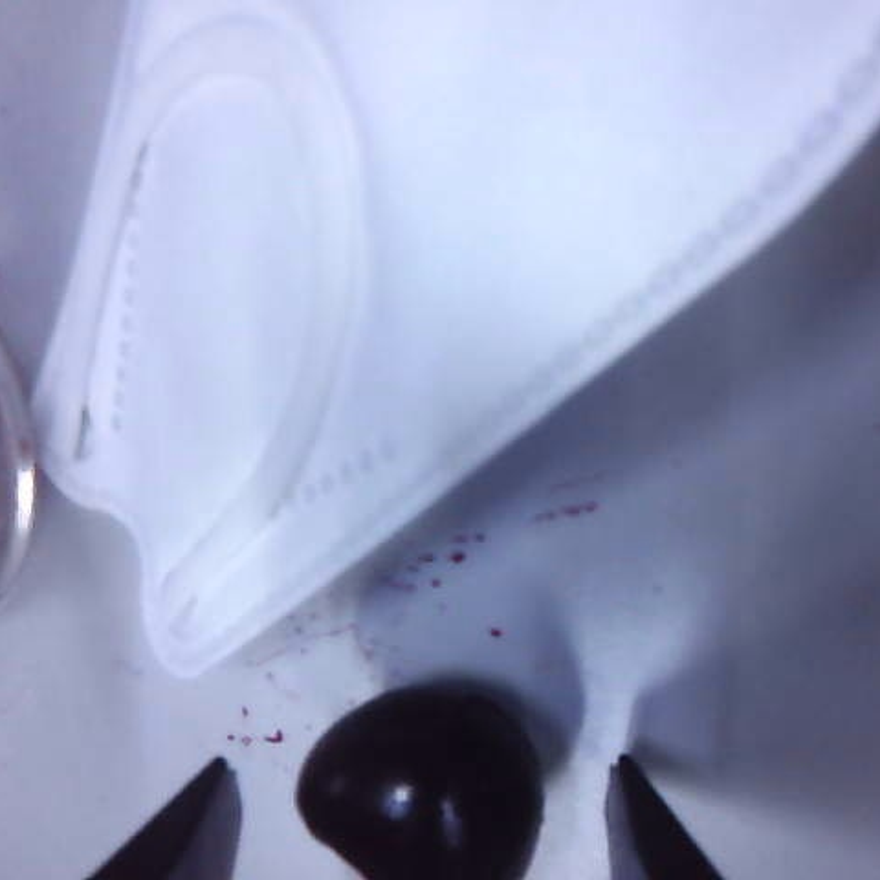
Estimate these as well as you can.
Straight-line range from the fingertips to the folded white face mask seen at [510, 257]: 6 centimeters.
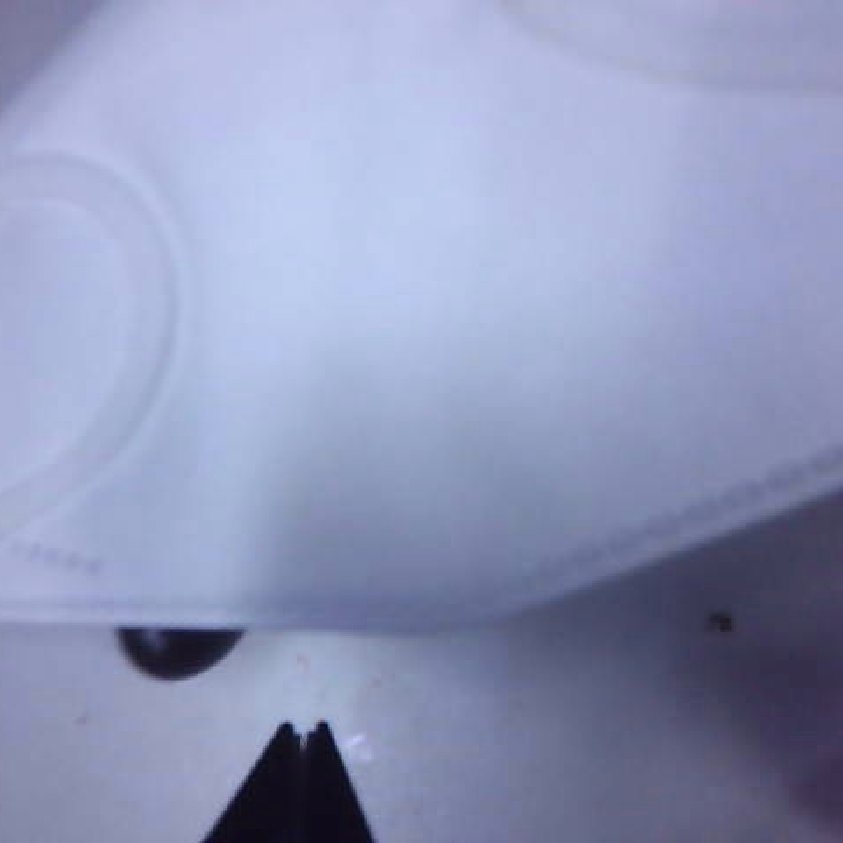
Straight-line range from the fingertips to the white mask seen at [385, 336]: 5 centimeters.
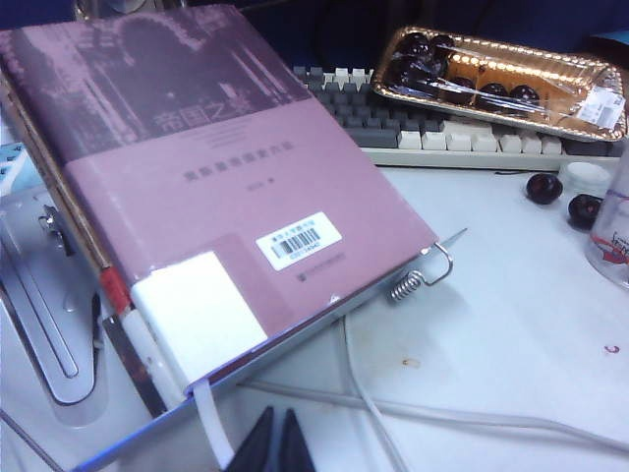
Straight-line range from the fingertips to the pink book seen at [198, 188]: 14 centimeters.
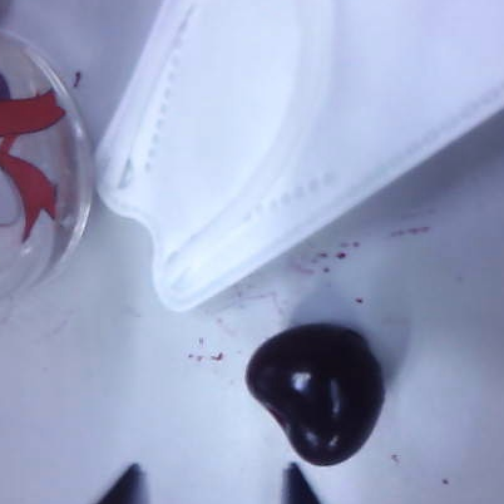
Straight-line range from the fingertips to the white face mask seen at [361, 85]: 7 centimeters.
